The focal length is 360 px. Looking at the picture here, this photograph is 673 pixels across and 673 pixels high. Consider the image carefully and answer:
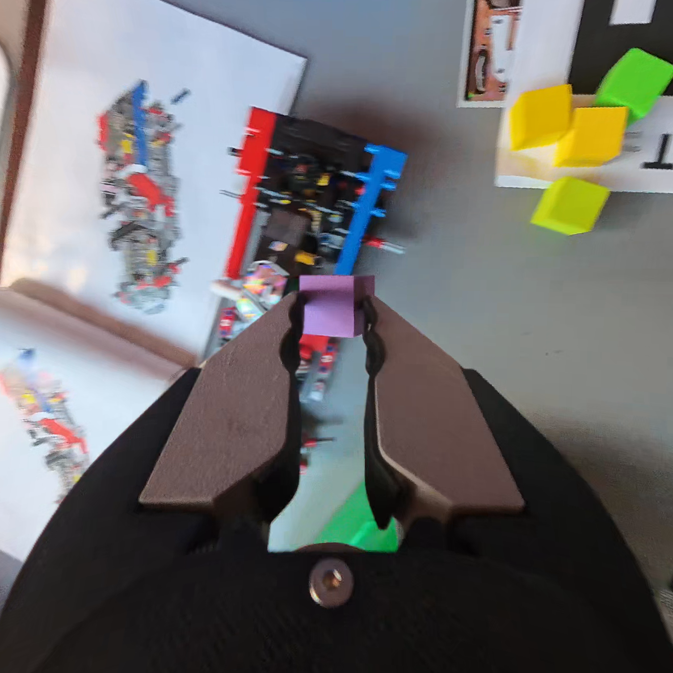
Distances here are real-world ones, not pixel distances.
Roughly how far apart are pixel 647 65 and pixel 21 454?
53.5 cm

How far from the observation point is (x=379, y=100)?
0.241 meters

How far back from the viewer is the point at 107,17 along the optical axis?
0.256 m

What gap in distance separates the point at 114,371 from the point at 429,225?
257mm

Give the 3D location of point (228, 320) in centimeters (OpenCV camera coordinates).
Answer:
(-8.2, -1.3, 27.1)

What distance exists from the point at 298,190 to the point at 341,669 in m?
0.212

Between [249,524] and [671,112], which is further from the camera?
[671,112]

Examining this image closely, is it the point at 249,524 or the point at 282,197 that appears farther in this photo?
the point at 282,197

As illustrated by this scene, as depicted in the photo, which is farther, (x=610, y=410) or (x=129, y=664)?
(x=610, y=410)

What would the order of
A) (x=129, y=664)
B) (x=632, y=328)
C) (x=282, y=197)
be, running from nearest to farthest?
(x=129, y=664), (x=282, y=197), (x=632, y=328)

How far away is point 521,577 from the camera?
54 mm

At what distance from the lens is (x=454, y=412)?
3.23 inches

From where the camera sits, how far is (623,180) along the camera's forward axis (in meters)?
0.226

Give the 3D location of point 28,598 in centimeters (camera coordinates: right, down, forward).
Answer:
(-4.4, 3.7, 5.2)

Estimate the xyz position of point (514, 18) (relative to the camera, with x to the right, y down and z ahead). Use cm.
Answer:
(11.0, -19.6, 21.9)

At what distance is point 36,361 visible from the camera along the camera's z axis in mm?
274

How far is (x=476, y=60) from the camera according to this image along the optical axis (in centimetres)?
22.7

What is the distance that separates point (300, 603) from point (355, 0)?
315mm

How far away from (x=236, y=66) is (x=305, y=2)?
0.061 m

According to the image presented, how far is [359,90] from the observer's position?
0.794 feet

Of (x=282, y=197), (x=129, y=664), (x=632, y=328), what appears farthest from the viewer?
(x=632, y=328)

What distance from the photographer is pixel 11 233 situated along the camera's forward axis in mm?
301

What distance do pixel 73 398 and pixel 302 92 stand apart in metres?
0.288
